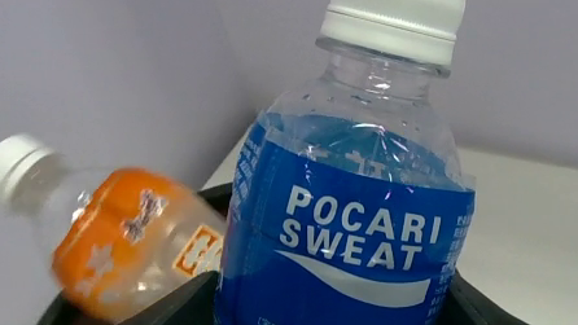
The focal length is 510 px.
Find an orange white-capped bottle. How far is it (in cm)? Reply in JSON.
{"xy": [125, 235], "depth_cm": 19.8}
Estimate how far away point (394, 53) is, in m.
0.11
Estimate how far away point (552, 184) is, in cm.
55.5
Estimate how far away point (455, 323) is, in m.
0.12
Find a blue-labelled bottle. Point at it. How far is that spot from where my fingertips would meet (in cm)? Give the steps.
Where the fingertips would meet: at (326, 285), depth ≈ 14.9 cm
Blue-labelled bottle: at (351, 207), depth ≈ 10.4 cm
Forward = object depth - fingertip depth = 10.4 - 14.9 = -4.5 cm
Right of the fingertips ≈ 0.7 cm
Down from the fingertips ≈ -2.1 cm
Straight-line distance = sqrt(forward^2 + right^2 + down^2) = sqrt((-4.5)^2 + 0.7^2 + (-2.1)^2) = 5.0 cm
